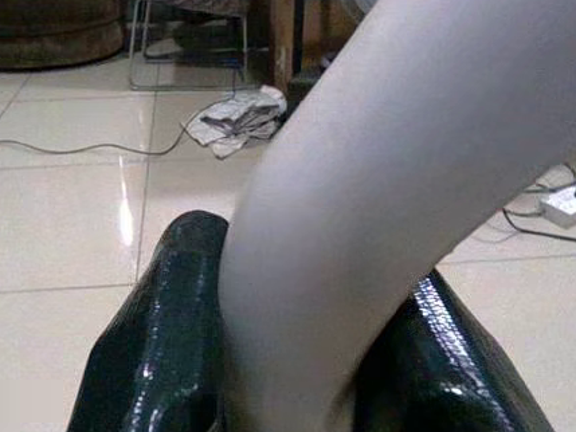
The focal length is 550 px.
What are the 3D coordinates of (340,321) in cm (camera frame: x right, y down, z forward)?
(0.6, 1.2, 6.3)

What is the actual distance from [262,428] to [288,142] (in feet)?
0.124

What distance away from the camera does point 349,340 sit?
0.212 feet

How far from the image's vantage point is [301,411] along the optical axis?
2.77 inches

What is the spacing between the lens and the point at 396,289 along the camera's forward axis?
6.3 centimetres

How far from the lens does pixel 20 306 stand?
3.177 ft

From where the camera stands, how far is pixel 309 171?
0.060 m

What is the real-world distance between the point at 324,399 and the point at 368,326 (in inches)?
0.49

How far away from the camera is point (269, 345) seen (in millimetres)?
65

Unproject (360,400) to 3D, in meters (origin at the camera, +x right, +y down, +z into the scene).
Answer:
(0.009, 0.023, 0.070)

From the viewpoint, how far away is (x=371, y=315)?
0.063 metres

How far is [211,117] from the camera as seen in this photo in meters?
1.523

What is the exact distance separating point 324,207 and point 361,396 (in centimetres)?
2.6

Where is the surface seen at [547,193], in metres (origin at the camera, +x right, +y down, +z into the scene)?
(0.608, -0.055, 1.343)

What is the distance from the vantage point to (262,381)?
2.69 inches
